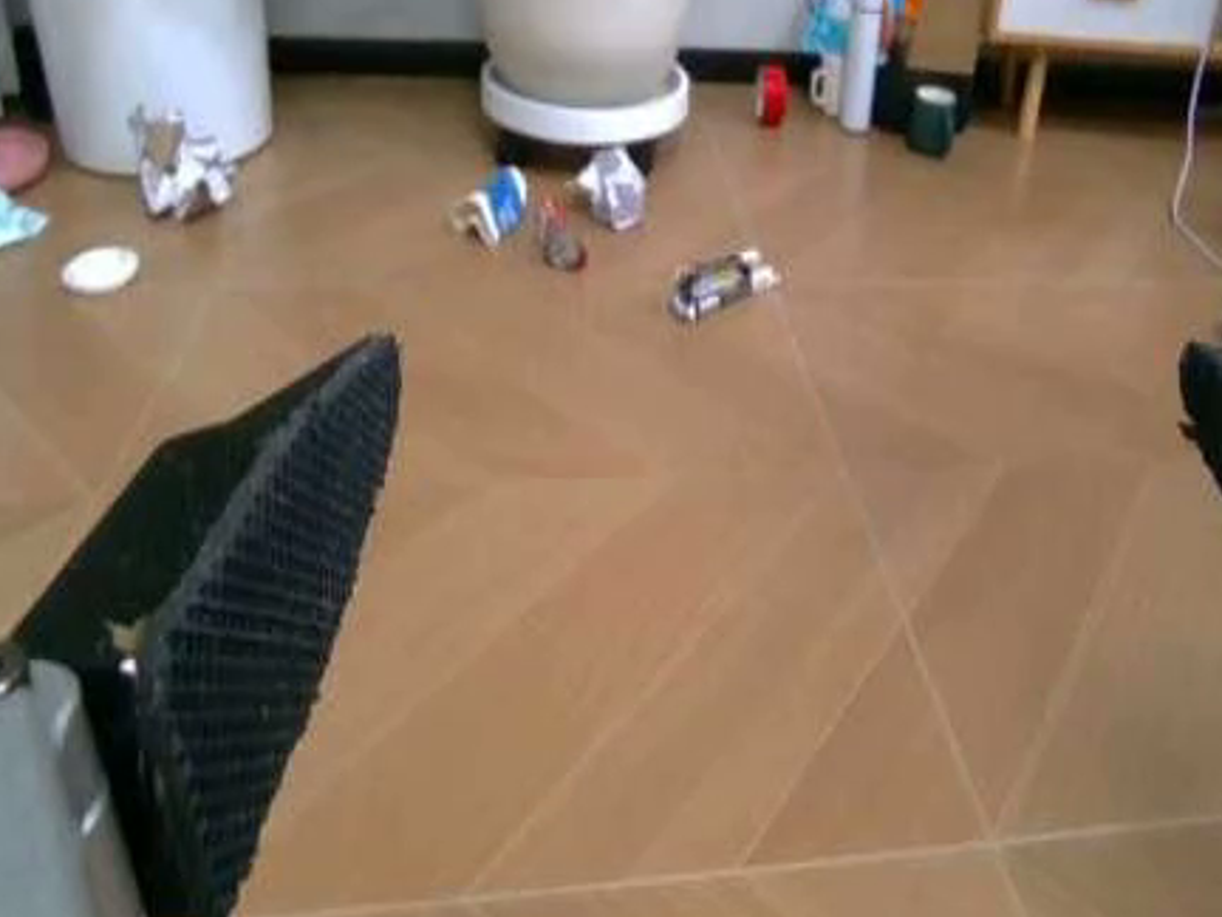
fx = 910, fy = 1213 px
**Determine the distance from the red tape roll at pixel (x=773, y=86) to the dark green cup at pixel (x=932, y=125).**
roughly 32 cm

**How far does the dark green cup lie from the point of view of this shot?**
178 cm, roughly.

